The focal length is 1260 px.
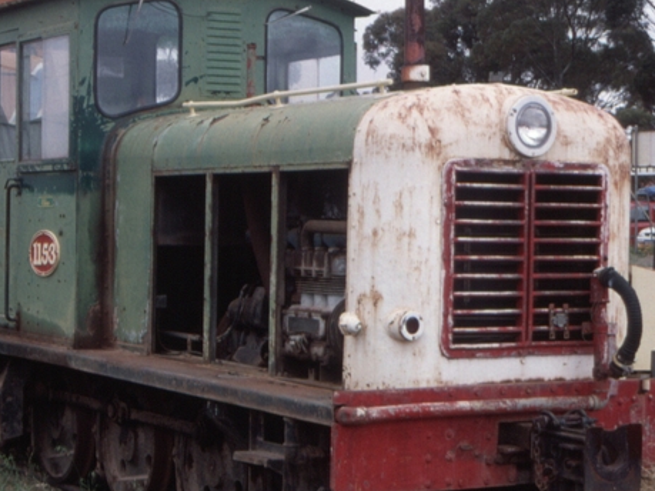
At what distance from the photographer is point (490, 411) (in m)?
5.42

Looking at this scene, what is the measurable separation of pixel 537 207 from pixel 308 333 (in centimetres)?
119

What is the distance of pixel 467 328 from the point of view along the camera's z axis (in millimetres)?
5545

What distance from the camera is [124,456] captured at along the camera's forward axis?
7.42 m

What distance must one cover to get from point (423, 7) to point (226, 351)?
2.77 metres

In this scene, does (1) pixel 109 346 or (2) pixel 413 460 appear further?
(1) pixel 109 346

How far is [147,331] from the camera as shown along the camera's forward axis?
699 centimetres

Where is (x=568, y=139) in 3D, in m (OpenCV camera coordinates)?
(1.08, -0.48, 5.72)

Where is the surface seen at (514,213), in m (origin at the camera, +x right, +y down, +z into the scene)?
(0.83, -0.14, 5.64)

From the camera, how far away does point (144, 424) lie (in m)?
7.16

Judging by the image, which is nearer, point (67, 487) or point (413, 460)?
point (413, 460)

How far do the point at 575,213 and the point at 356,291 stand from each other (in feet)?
3.73

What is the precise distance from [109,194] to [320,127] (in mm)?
2040

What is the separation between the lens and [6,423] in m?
8.01

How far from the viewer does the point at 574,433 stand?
5.30 metres

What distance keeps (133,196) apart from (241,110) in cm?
85

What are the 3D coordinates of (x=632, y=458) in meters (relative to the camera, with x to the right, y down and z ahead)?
(1.28, 0.89, 5.33)

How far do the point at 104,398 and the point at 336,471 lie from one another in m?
2.71

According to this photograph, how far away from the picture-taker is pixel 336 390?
18.0 feet

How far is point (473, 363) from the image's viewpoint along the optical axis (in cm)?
556

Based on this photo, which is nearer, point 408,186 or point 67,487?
point 408,186
